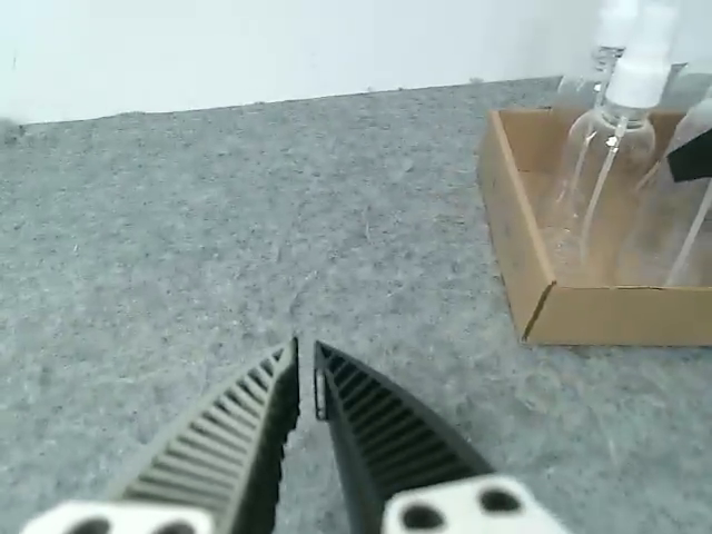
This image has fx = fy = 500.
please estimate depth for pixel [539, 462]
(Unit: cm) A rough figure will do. 23 cm or so.
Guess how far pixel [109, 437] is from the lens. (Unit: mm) It's roughly 244 mm from the lens.
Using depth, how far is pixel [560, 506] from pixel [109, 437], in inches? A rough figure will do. Roughly 8 in in a straight line.
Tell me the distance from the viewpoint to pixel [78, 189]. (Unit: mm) Its depth is about 380 mm.
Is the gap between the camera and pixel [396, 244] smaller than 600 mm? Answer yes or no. yes
